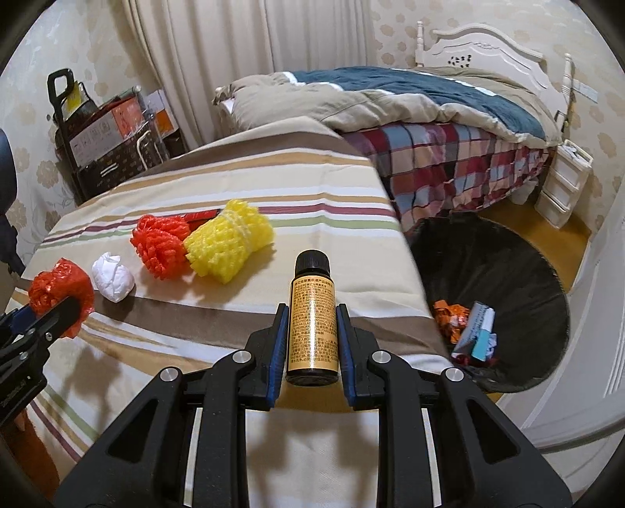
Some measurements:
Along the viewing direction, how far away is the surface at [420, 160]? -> 512 millimeters
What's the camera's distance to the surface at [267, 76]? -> 909 millimeters
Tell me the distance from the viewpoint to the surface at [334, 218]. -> 224 millimeters
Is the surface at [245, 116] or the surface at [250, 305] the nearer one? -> the surface at [250, 305]
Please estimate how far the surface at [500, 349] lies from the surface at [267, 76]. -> 1277 millimeters
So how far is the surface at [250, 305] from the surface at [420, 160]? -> 528 millimeters
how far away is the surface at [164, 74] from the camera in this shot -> 1139 millimeters
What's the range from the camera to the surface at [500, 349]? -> 253 millimeters
